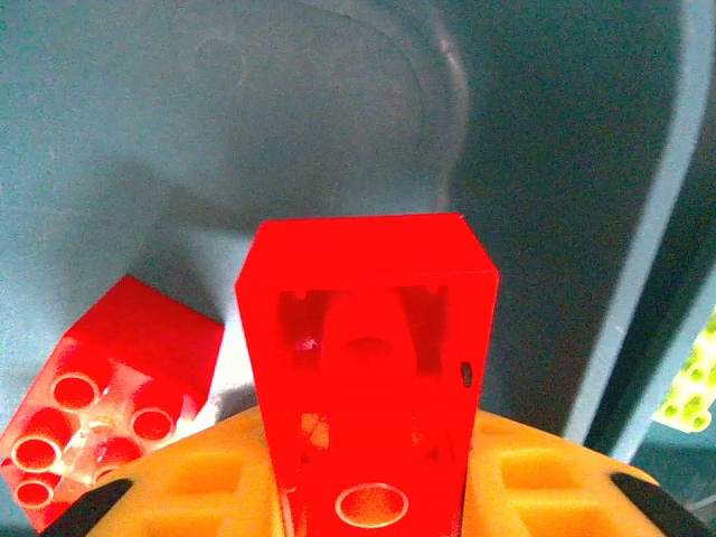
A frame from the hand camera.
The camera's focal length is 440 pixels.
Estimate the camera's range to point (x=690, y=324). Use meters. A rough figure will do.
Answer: 0.08 m
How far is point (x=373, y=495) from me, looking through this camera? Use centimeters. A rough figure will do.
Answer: 7 cm
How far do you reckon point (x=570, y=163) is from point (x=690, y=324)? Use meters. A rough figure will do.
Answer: 0.04 m
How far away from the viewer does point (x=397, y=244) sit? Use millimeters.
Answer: 65 mm
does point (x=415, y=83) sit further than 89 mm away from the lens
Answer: yes
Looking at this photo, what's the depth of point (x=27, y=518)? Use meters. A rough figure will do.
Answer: 0.14 m
